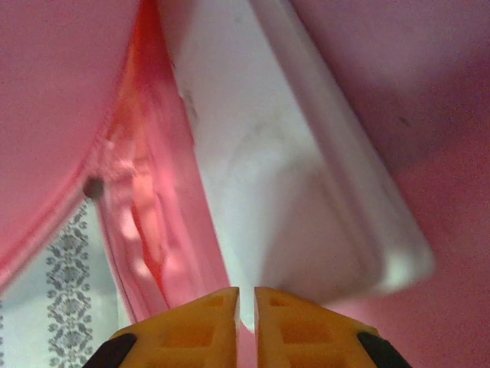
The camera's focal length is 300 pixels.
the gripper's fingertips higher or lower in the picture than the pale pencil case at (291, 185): Lower.
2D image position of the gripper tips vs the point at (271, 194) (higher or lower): Lower.
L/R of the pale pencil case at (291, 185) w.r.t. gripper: Right.
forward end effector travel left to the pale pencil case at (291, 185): 1 centimeter.
